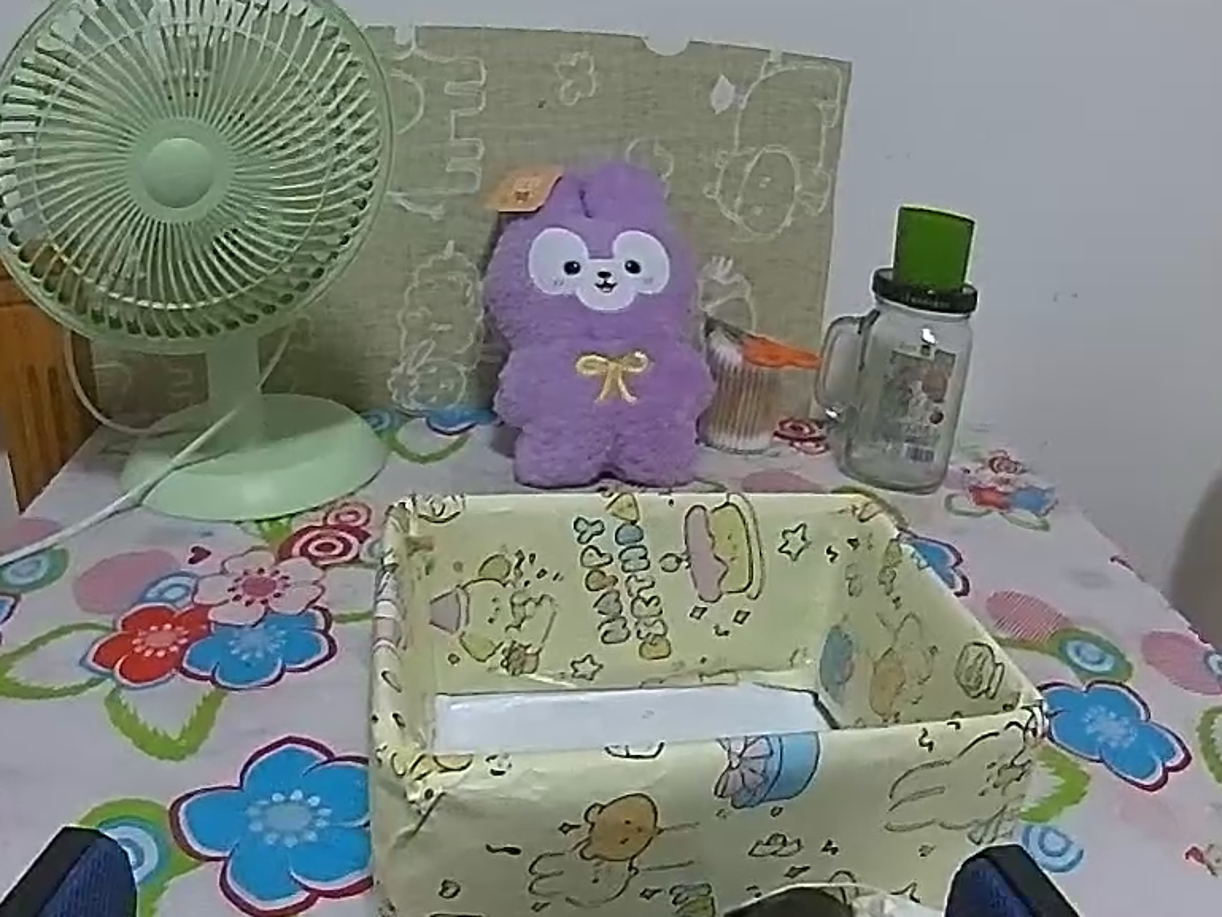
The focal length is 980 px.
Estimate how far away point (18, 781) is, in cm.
35.1
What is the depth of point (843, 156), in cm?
65.6
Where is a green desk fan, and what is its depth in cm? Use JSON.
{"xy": [193, 212], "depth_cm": 43.2}
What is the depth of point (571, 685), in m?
0.399
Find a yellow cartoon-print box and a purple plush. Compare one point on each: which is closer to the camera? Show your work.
Yellow cartoon-print box: at (685, 704), depth ≈ 40.1 cm
Purple plush: at (601, 347), depth ≈ 59.0 cm
Compare the depths: 40.1 < 59.0
Closer: yellow cartoon-print box
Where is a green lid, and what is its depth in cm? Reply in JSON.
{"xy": [933, 248], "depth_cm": 56.3}
